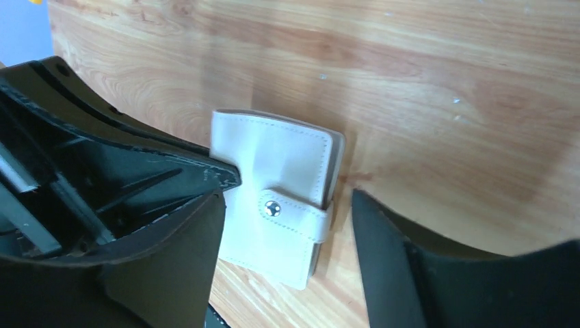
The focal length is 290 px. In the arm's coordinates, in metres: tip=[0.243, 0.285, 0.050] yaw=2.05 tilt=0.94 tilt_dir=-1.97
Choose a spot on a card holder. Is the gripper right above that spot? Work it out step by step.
Card holder: at (284, 152)
Where the gripper would land: (301, 188)
Offset right in the picture ≈ -0.010 m
Offset up in the picture ≈ 0.020 m
Picture right, in the arm's axes = (cos(yaw), sin(yaw)) = (cos(2.05), sin(2.05)) = (-0.461, 0.887)
Picture up, in the arm's axes = (-sin(yaw), cos(yaw)) = (-0.887, -0.461)
Move = offset right × picture right + offset up × picture up = -0.010 × (-0.461, 0.887) + 0.020 × (-0.887, -0.461) = (-0.013, -0.018) m
Goal = tip + move = (0.243, 0.285) + (-0.013, -0.018) = (0.230, 0.267) m
Length of the move = √((-0.013)² + (-0.018)²) = 0.022 m
Lined up (within 0.02 m)? 0.022 ≥ 0.02, so no
